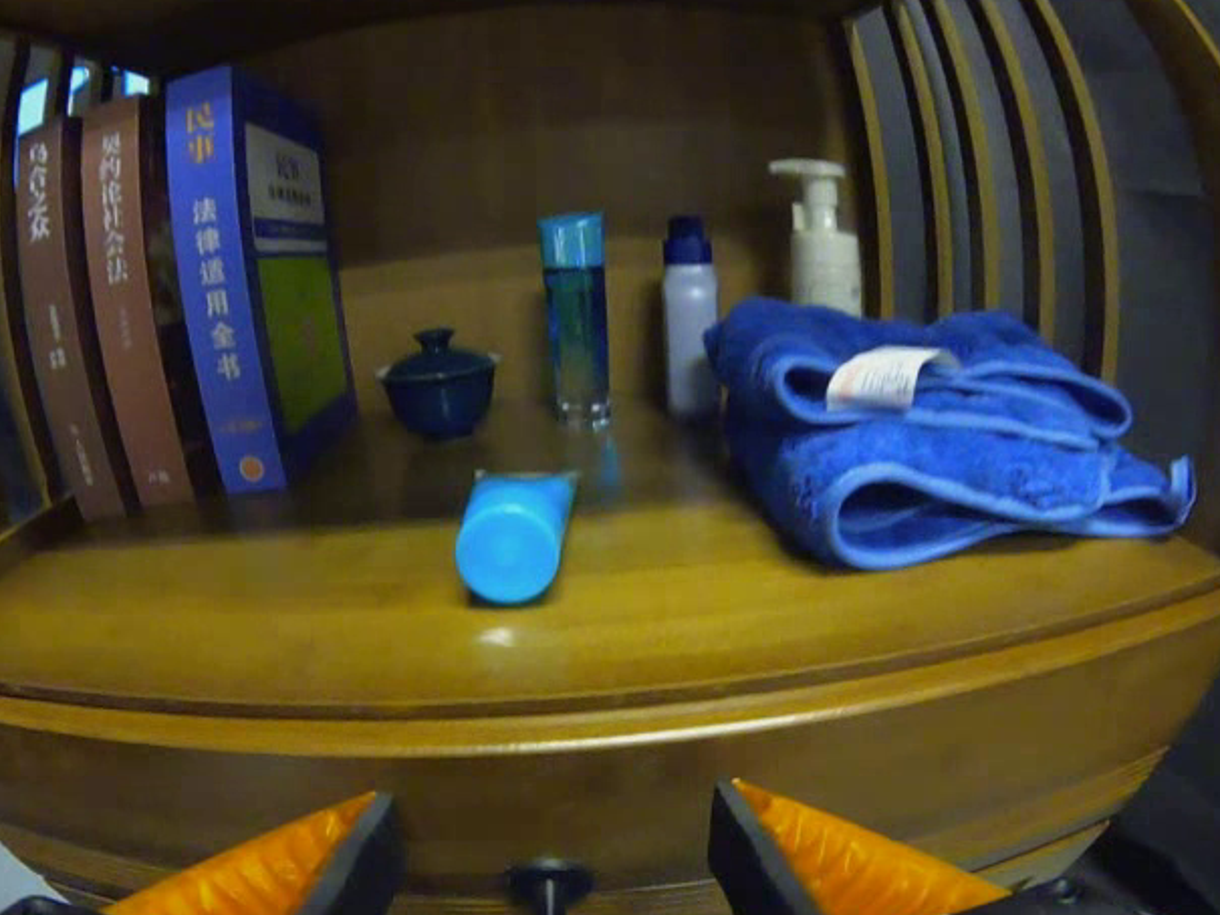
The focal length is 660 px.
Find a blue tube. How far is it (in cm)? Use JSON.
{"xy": [515, 533], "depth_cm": 18.4}
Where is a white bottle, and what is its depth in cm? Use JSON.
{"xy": [688, 315], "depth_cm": 35.0}
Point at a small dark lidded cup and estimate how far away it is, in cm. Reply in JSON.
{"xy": [440, 383], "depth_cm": 34.7}
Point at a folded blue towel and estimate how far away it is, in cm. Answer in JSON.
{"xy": [916, 444], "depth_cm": 18.0}
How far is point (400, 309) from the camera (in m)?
0.440
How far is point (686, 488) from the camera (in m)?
0.274
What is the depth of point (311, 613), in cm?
19.8
